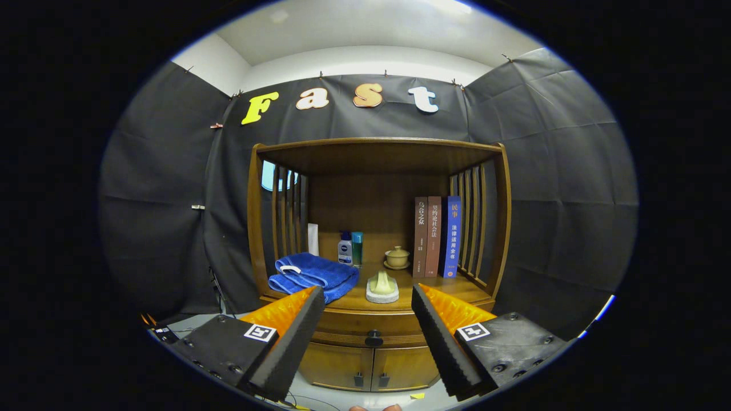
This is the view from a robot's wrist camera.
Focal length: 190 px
- How far is the dark round knob @ column 373, row 339 from where the picture was taken?
[1] 0.309 metres [2] 0.212 metres
- [1] 0.309 metres
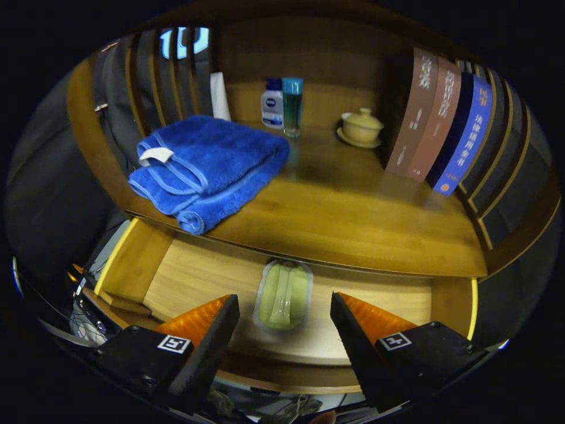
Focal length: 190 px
- How far is the folded blue towel @ column 210, row 168 from where the picture was taken?
[1] 0.184 metres [2] 0.059 metres [3] 0.104 metres
- [1] 0.184 metres
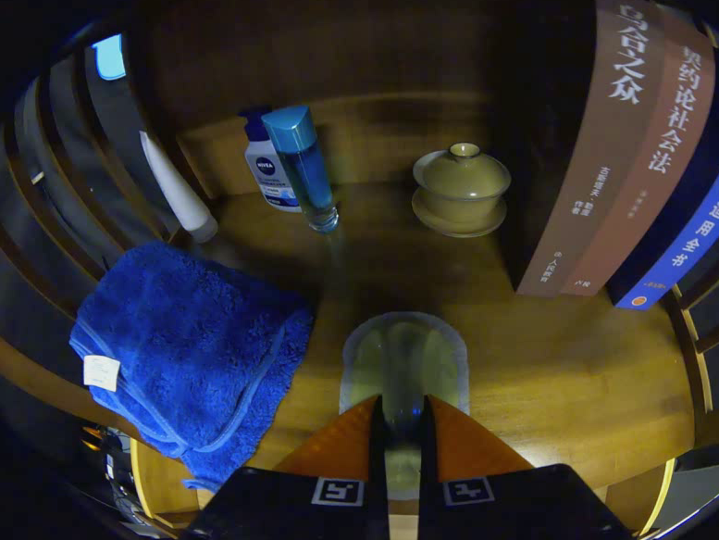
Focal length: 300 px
- How far is the saucer @ column 460, row 227 from where the picture was taken?
[1] 0.337 metres [2] 0.239 metres
- [2] 0.239 metres
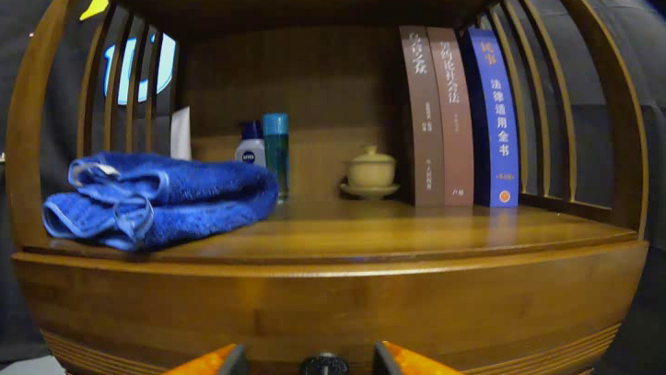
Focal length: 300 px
- How far is the point at column 187, row 209 from where the picture was taken?
[1] 0.278 metres [2] 0.401 metres [3] 0.192 metres
- [3] 0.192 metres
